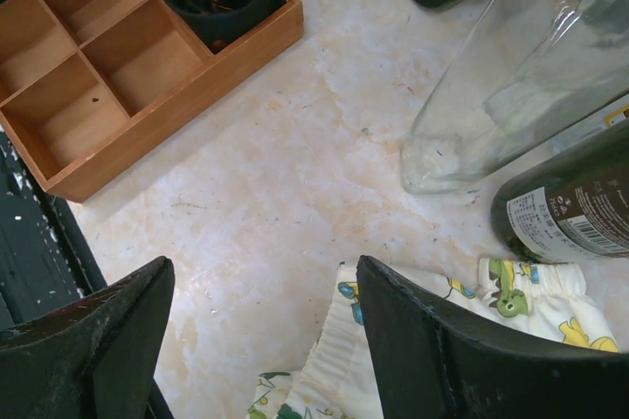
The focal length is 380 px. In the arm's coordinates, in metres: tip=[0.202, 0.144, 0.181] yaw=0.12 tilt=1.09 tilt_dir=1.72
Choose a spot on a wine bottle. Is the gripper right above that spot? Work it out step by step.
Wine bottle: pixel (570, 207)
Spot straight below the gripper: (280, 280)
Gap right in the image ~ 0.170 m
Gap up in the image ~ 0.037 m
Image right, in the arm's axes = (cos(yaw), sin(yaw)) = (cos(0.12), sin(0.12)) = (0.993, 0.120)
Image up, in the arm's axes = (-sin(yaw), cos(yaw)) = (-0.120, 0.993)
Move = gap right * image right + gap up * image up = 0.170 * (0.993, 0.120) + 0.037 * (-0.120, 0.993) = (0.164, 0.057) m
New position = tip + move = (0.202, 0.144) + (0.164, 0.057) = (0.366, 0.201) m
Length of the move = sqrt(0.164**2 + 0.057**2) = 0.174 m
Lined up (within 0.02 m)? 0.174 >= 0.02, so no
